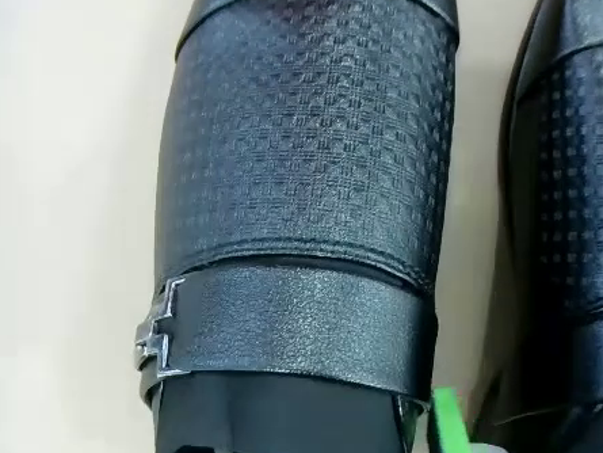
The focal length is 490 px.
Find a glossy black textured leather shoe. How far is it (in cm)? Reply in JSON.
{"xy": [285, 343], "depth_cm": 9.5}
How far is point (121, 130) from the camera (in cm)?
16.2
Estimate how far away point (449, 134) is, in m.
0.13
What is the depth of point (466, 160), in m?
0.17
